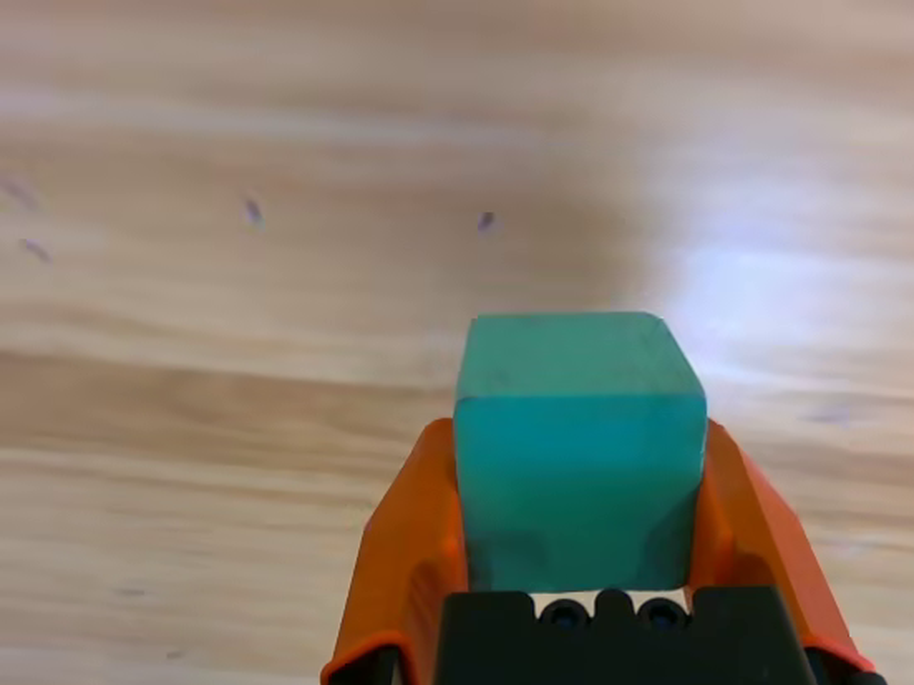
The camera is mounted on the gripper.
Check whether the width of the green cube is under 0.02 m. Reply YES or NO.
NO
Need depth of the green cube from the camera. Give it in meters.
Looks like 0.107 m.
